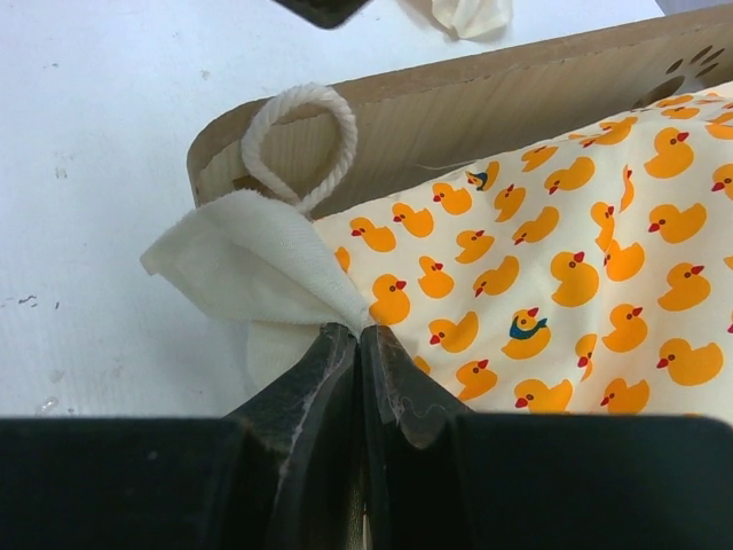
Measured from the camera, pixel (178, 213) is 314 millimeters away.
Measured from the camera, pixel (475, 243) is 175 millimeters away.
Of pixel (48, 439) and pixel (360, 352), the one farther from the camera is pixel (360, 352).
The distance between the lens and pixel (255, 227) is 140 millimeters.
The direct distance between pixel (255, 227) and pixel (688, 335) works out to 132 millimeters.
Going straight from pixel (178, 213) to pixel (48, 439) covers 301 millimeters.
From where the picture was taken, pixel (534, 370) is about 146 millimeters away.
